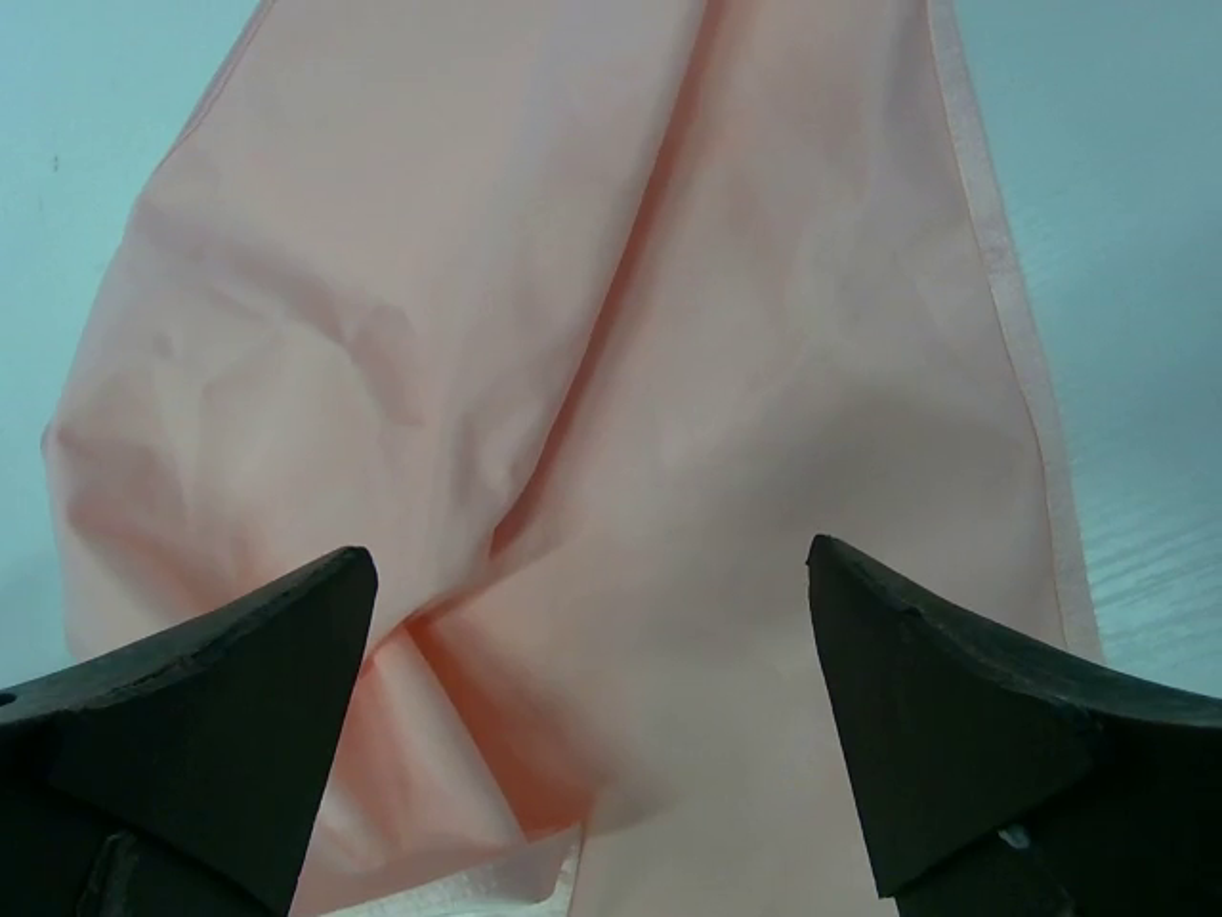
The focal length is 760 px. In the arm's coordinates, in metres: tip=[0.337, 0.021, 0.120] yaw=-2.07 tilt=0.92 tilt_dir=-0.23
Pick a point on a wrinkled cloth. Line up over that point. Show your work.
Wrinkled cloth: pixel (566, 304)
Going straight down, the gripper lands at: (700, 523)
Offset right in the image: about -0.043 m
Offset up in the image: about 0.072 m
Image right, in the arm's axes = (cos(yaw), sin(yaw)) = (cos(-2.07), sin(-2.07)) = (-0.479, -0.878)
Image up, in the arm's axes = (-sin(yaw), cos(yaw)) = (0.878, -0.479)
Move = offset right * image right + offset up * image up = -0.043 * (-0.479, -0.878) + 0.072 * (0.878, -0.479) = (0.084, 0.003) m
New position = tip + move = (0.337, 0.021) + (0.084, 0.003) = (0.421, 0.024) m
Length of the move = sqrt(0.084^2 + 0.003^2) = 0.084 m
Lined up to begin with (within 0.02 m)? 0.084 >= 0.02, so no
